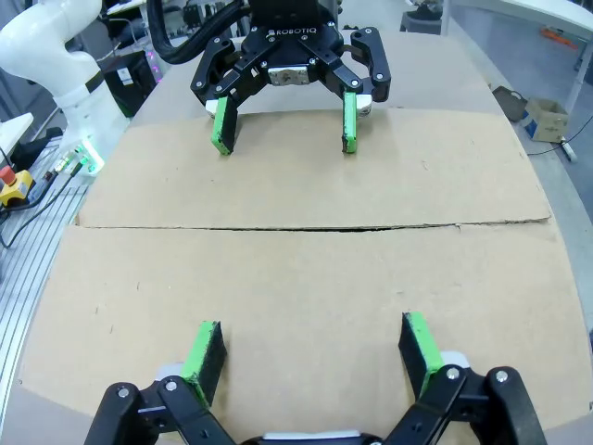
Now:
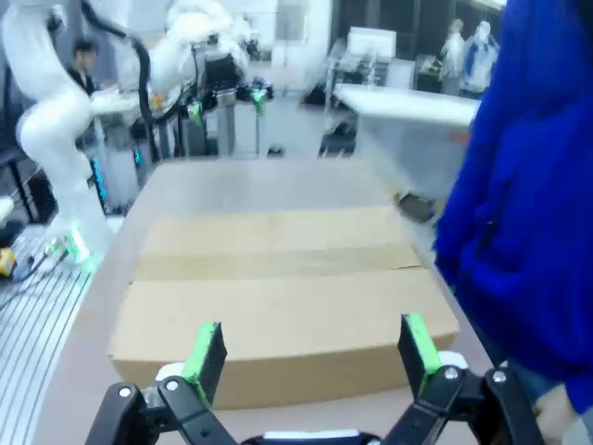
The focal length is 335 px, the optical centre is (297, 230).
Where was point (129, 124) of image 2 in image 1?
[182, 6]
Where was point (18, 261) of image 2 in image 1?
[37, 180]
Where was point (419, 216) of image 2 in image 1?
[512, 114]
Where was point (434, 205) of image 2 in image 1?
[527, 104]
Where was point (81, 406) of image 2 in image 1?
[46, 392]
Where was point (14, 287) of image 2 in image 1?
[30, 211]
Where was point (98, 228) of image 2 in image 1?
[116, 133]
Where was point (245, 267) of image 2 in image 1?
[227, 225]
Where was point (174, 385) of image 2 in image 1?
on the gripper
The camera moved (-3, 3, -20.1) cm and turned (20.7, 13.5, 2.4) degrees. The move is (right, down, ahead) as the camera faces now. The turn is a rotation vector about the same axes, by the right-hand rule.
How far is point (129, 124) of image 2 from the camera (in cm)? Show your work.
Same point in image 1: (182, 6)
Lens distortion: too large to triangulate
Estimated depth ≈ 212.1 cm
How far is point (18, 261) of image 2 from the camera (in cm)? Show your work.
Same point in image 1: (37, 180)
Lens distortion: too large to triangulate
Estimated depth ≈ 70.6 cm
